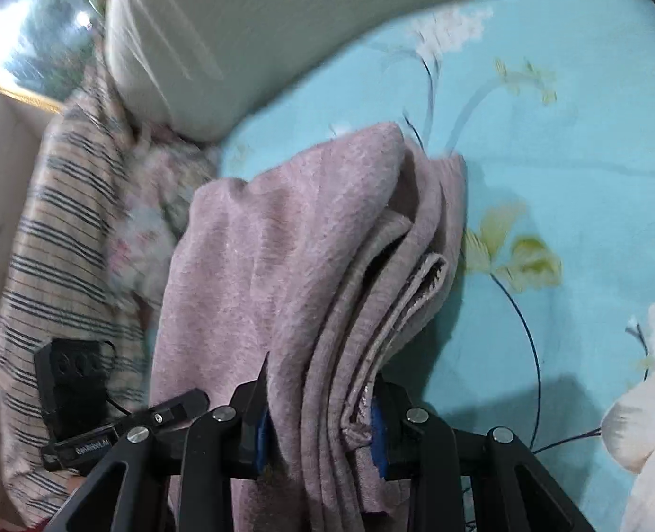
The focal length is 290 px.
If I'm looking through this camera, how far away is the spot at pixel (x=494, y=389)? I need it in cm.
Approximately 11.6 centimeters

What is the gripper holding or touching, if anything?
It appears to be holding a folded, dusty pink piece of fabric between its jaws.

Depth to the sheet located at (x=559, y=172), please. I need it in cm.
Approximately 10.9 centimeters

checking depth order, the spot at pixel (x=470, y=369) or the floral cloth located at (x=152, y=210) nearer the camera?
The spot at pixel (x=470, y=369)

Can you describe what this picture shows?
A black two-jawed gripper is at a folded, dusty pink piece of fabric lying on a light blue floral cloth, with a striped cloth and a plain pale cushion-like item nearby.

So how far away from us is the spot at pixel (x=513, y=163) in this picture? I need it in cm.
Approximately 13.0 centimeters

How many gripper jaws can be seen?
Two jaws.

